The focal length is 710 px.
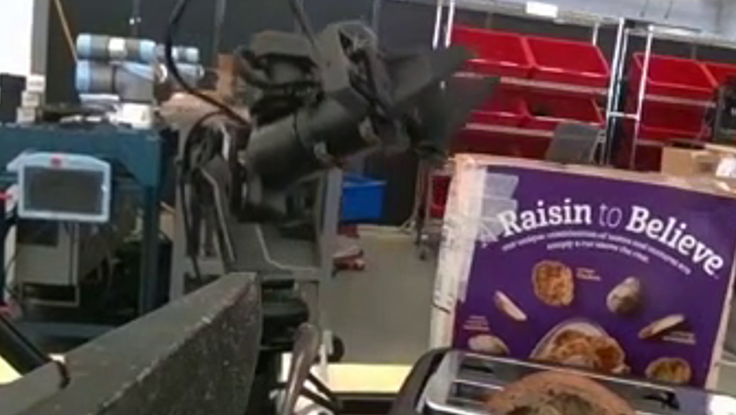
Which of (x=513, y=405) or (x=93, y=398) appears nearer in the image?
(x=93, y=398)

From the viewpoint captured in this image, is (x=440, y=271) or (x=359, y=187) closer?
(x=440, y=271)

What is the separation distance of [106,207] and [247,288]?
2.665 m

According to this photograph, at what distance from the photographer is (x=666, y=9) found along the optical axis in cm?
497.5

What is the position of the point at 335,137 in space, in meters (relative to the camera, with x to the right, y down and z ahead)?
(-0.024, -0.055, 0.554)

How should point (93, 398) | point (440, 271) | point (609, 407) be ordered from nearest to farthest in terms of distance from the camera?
point (93, 398) → point (609, 407) → point (440, 271)

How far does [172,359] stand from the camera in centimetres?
8.1

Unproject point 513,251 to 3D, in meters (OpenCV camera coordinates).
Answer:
(0.105, 0.031, 0.501)

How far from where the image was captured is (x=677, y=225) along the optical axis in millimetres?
473

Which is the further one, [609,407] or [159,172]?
[159,172]

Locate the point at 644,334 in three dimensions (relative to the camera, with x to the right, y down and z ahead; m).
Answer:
(0.203, 0.093, 0.502)

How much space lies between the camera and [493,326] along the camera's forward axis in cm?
51.8

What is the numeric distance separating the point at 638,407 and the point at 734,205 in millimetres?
157

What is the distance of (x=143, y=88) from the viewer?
268.5 centimetres

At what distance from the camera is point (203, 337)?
8.8 cm

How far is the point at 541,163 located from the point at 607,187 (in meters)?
0.049

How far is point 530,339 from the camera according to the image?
0.517 metres

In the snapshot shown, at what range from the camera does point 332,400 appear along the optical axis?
28.17 inches

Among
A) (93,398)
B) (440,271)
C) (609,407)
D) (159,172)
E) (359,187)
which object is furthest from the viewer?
(359,187)

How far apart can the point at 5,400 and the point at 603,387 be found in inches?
15.61

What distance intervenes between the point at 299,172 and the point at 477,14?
14.594 ft

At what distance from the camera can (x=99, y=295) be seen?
2959 millimetres

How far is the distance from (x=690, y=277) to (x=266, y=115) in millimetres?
364
